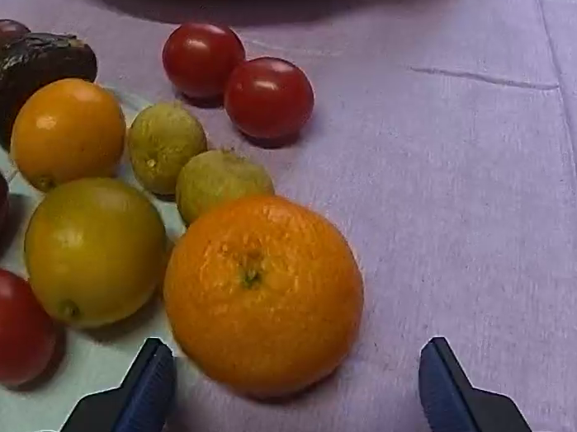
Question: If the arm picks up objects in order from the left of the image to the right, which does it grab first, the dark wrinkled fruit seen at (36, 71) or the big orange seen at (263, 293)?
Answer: the dark wrinkled fruit

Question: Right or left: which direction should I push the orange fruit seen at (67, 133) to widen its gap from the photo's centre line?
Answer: left

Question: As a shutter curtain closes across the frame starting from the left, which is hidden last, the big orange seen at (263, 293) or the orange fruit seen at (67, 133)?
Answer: the big orange

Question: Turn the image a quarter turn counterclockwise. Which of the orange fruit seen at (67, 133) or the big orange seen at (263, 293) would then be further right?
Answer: the big orange

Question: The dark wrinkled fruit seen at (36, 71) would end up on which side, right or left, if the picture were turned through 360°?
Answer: left

